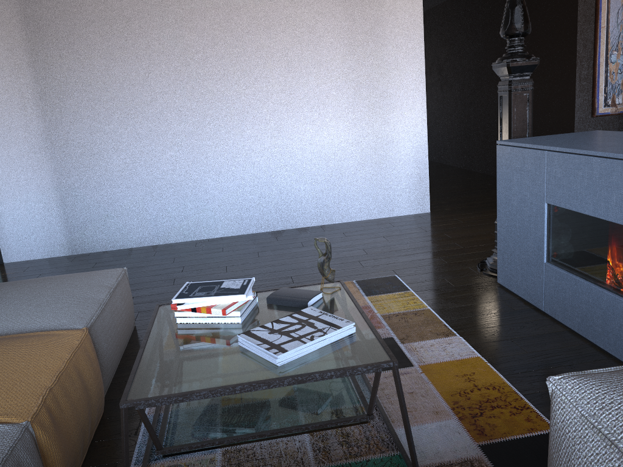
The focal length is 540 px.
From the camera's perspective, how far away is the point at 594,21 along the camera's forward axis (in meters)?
5.09

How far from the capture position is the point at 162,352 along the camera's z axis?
5.60ft

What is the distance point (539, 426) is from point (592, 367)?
52 cm

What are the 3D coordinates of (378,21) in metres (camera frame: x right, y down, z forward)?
(0.60, -1.92, 4.80)

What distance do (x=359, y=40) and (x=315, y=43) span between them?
1.30ft

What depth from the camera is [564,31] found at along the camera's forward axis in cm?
528

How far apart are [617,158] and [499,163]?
921 millimetres

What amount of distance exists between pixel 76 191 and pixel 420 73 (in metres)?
3.27

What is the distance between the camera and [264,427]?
1623 mm

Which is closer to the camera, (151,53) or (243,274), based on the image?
(243,274)

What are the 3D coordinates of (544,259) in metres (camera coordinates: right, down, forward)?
(1.14, 0.11, 2.65)

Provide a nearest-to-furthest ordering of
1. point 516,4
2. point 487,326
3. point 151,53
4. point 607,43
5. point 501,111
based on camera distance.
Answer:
1. point 487,326
2. point 516,4
3. point 501,111
4. point 151,53
5. point 607,43

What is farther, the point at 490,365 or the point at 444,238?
the point at 444,238

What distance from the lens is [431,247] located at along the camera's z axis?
406cm

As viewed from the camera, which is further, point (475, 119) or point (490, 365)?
point (475, 119)

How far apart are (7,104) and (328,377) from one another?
4222 mm

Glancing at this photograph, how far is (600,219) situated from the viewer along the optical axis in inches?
87.6

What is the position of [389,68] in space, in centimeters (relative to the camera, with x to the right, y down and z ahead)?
(71, -153, 490)

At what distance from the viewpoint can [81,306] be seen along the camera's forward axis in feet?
7.71

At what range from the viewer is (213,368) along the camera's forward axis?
1571 millimetres

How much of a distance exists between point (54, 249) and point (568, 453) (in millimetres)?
4824

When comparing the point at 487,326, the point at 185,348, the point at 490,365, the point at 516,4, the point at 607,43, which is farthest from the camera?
the point at 607,43

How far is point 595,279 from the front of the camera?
7.55 ft
